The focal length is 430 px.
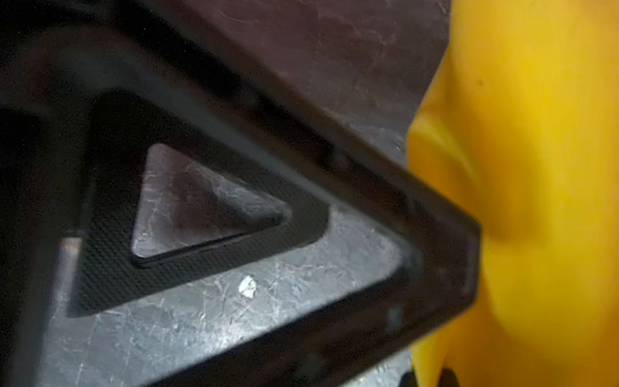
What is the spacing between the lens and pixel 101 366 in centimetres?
20.1

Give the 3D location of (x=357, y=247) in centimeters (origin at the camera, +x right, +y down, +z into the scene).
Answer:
(1.9, 1.9, 16.5)

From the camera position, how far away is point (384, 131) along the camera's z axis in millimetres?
163

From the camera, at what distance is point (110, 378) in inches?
7.87

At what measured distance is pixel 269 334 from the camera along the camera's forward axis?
6.7 cm

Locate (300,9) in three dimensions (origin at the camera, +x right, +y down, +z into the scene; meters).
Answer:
(-0.003, -0.070, 0.177)

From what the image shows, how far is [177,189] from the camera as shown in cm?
19.3

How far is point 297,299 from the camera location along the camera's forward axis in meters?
0.17

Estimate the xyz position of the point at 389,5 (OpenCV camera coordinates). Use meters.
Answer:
(0.032, -0.070, 0.164)

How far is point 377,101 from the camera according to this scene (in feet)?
0.54

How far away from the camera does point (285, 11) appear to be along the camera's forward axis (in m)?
0.18

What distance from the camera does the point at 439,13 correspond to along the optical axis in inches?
6.15
